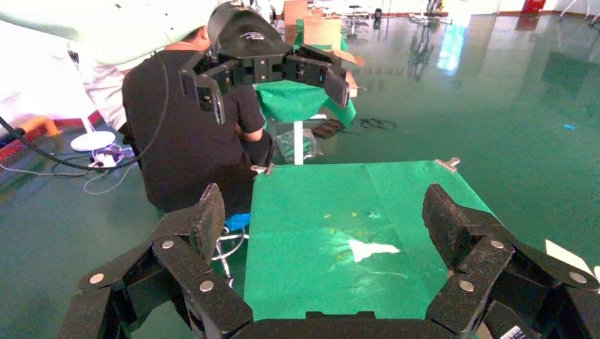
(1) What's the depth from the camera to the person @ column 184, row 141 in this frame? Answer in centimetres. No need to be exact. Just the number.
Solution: 99
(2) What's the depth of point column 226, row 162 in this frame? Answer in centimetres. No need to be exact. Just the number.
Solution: 108
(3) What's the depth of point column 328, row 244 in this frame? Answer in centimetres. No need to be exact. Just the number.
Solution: 68
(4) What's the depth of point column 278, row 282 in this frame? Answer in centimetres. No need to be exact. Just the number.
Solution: 60
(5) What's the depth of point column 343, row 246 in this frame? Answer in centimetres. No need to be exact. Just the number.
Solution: 67
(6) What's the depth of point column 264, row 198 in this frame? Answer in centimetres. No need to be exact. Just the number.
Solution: 82
